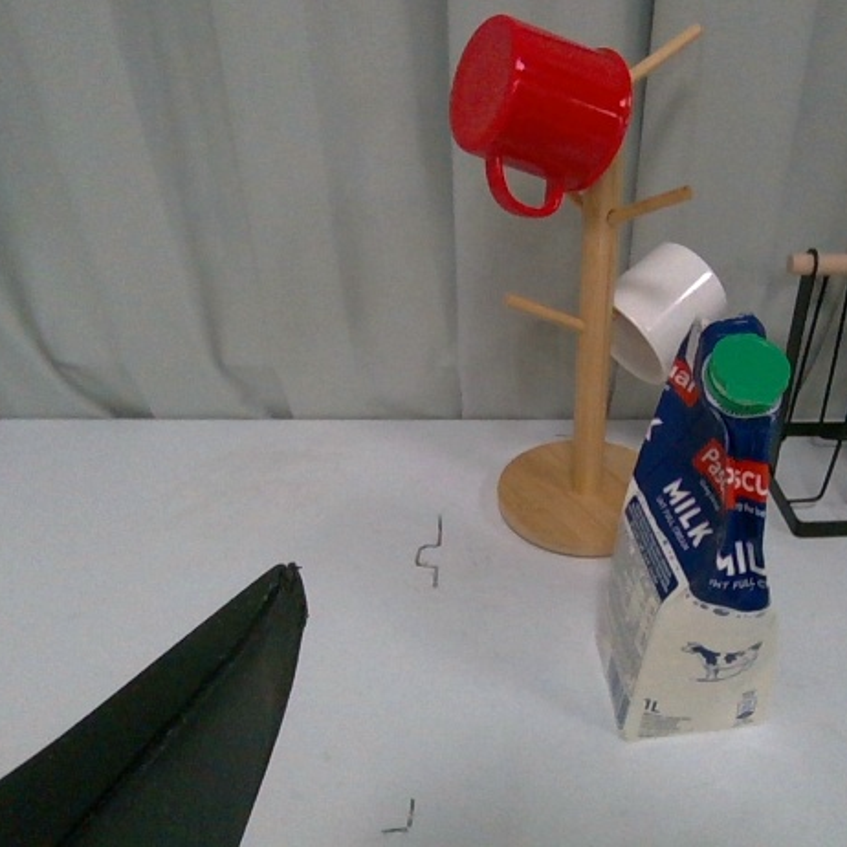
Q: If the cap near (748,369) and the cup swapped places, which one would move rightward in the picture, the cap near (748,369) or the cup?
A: the cup
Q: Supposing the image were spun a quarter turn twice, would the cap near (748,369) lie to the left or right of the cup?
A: left
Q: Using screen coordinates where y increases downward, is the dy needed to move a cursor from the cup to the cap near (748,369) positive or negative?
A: positive
